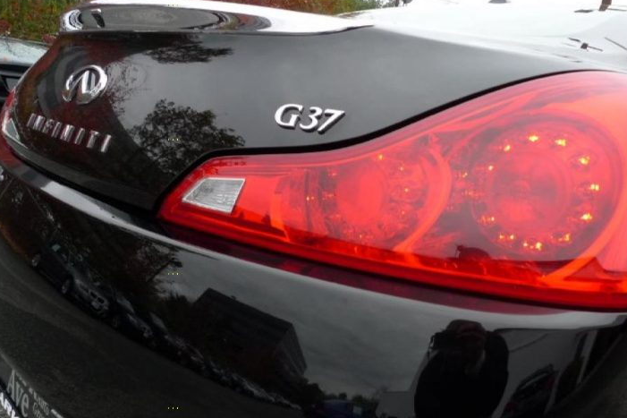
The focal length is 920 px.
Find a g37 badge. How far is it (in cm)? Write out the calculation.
Pixel: (308, 118)
Edges: (275, 115), (341, 117)
Span in pixels = sqrt((341 - 275)^2 + (117 - 115)^2) = 66 px
Real span: about 7.5 cm
Depth = focal length * real span / span in pixels = 920 * 7.5 / 66 = 104.5 cm
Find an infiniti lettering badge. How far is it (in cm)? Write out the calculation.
Pixel: (69, 132)
Edges: (27, 120), (109, 145)
Span in pixels = sqrt((109 - 27)^2 + (145 - 120)^2) = 86 px
Real span: about 11.5 cm
Depth = focal length * real span / span in pixels = 920 * 11.5 / 86 = 123.0 cm
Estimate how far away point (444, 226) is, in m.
0.982
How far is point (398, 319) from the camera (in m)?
0.953
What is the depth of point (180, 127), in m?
1.109
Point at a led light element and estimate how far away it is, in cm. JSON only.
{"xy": [474, 193], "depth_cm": 97.8}
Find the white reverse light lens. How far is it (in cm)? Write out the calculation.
Pixel: (216, 193)
Edges: (183, 198), (241, 188)
Span in pixels = sqrt((241 - 183)^2 + (198 - 188)^2) = 59 px
Real span: about 6.8 cm
Depth = focal length * real span / span in pixels = 920 * 6.8 / 59 = 106.0 cm
